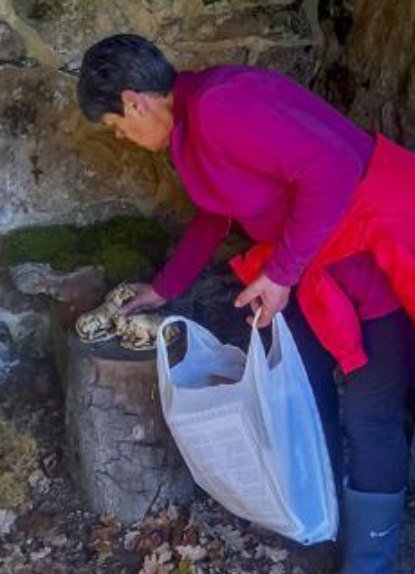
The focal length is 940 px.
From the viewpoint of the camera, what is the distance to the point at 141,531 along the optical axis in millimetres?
3269

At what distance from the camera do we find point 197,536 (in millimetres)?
3220

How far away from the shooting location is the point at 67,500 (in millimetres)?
3396

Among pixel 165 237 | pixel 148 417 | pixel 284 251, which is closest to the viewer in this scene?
pixel 284 251

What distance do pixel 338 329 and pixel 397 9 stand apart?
122cm

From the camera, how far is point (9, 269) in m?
3.65

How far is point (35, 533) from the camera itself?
327 cm

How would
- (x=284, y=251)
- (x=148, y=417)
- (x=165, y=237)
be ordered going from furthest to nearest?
1. (x=165, y=237)
2. (x=148, y=417)
3. (x=284, y=251)

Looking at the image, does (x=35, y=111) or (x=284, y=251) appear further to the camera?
(x=35, y=111)

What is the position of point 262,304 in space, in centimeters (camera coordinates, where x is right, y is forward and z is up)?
(15, 265, -5)

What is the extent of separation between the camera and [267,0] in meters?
3.59

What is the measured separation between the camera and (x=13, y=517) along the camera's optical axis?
3323mm

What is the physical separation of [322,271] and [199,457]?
71 centimetres

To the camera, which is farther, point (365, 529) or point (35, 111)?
point (35, 111)

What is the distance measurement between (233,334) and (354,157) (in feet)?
3.76

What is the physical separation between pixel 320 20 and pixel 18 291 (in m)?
1.62

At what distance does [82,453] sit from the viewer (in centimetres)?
329

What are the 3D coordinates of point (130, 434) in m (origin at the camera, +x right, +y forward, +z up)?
(-0.26, 3.20, -0.49)

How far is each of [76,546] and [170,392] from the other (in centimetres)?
79

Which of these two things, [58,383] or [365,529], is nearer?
[365,529]

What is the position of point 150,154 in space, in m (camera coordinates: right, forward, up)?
(-0.23, 3.69, 0.53)

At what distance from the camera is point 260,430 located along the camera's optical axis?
273 centimetres

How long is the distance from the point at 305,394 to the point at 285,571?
0.67 metres
